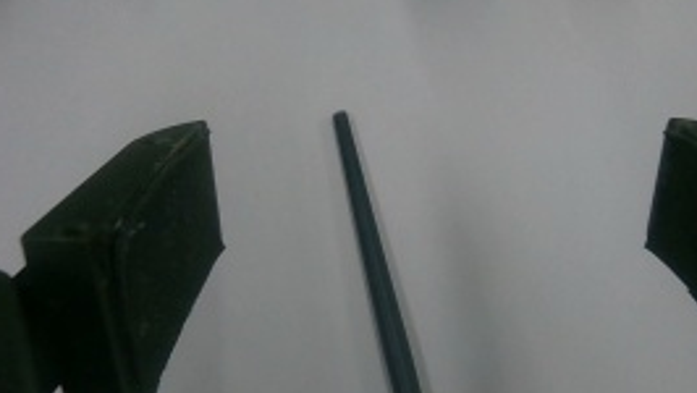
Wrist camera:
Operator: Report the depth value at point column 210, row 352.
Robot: Depth: 180mm.
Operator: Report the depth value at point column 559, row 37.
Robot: Depth: 218mm.
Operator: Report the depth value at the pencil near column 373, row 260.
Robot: Depth: 184mm.
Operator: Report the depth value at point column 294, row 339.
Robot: Depth: 179mm.
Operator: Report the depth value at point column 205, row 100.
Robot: Depth: 218mm.
